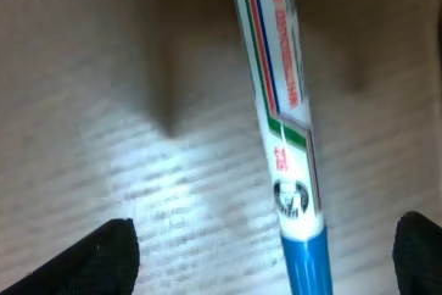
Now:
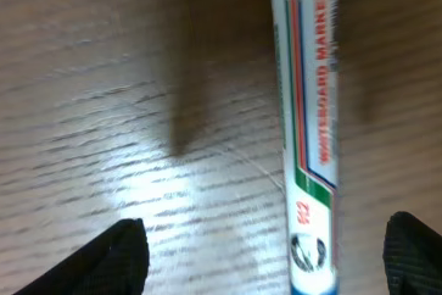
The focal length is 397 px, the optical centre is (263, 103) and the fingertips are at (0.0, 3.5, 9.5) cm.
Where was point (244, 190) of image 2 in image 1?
[226, 146]
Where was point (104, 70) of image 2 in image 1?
[75, 43]
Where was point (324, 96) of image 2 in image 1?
[286, 40]
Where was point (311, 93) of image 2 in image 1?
[272, 37]
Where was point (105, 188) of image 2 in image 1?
[90, 158]
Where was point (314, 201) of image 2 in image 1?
[290, 146]
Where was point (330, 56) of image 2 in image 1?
out of view
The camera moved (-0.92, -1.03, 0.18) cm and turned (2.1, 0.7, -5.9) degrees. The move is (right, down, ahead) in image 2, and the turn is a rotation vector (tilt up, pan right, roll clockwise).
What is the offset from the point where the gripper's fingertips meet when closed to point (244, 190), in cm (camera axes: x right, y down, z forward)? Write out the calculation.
Match in image 1: (226, 146)
Lens distortion: small
With the camera's turn undone = (226, 146) rotated by (-2.1, -0.7, 5.9) degrees = (216, 157)
Parallax in y = 157 - 190 = -33 px
Pixels from centre = 157 - 103 = 54 px
Depth = (focal length × move down - pixels from centre × move ahead) / parallax = (397 × (-1.03) - 54 × 0.18) / (-33) = (-408.91 - 9.72) / (-33) = -418.63 / (-33) = 12.7 cm
Right of the camera = (x - centre x) × depth / focal length = (244 - 263) × 12.7 / 397 = -0.6 cm
Down from the camera = (y - centre y) × depth / focal length = (190 - 103) × 12.7 / 397 = 2.8 cm
From the fingertips = (right, down, depth) - fingertips = (-0.6, 2.8, 12.7) - (0.0, 3.5, 9.5) = (-0.6, -0.7, 3.2) cm
Would closing now pinch that exact spot? no
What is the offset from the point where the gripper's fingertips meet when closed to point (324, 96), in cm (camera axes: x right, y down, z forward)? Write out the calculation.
Match in image 1: (286, 40)
Lens distortion: small
With the camera's turn undone = (286, 40) rotated by (-2.1, -0.7, 5.9) degrees = (287, 57)
Parallax in y = 57 - 96 = -39 px
Pixels from centre = 57 - 103 = -46 px
Depth = (focal length × move down - pixels from centre × move ahead) / parallax = (397 × (-1.03) - (-46) × 0.18) / (-39) = (-408.91 - (-8.28)) / (-39) = -400.63 / (-39) = 10.3 cm
Right of the camera = (x - centre x) × depth / focal length = (324 - 263) × 10.3 / 397 = 1.6 cm
Down from the camera = (y - centre y) × depth / focal length = (96 - 103) × 10.3 / 397 = -0.2 cm
From the fingertips = (right, down, depth) - fingertips = (1.6, -0.2, 10.3) - (0.0, 3.5, 9.5) = (1.6, -3.7, 0.8) cm
Would closing now pinch that exact spot? no
